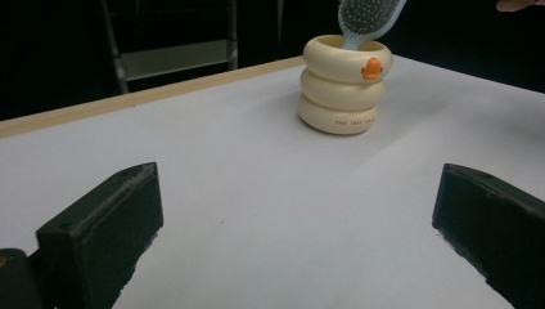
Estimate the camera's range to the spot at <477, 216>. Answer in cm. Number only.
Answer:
7.4
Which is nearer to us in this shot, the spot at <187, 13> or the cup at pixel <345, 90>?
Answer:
cup at pixel <345, 90>
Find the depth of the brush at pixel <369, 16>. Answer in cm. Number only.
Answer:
31.1
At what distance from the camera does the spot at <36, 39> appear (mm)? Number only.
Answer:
1140
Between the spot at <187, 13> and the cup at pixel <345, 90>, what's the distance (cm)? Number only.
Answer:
167.8
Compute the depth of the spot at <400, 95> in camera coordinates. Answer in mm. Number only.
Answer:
470
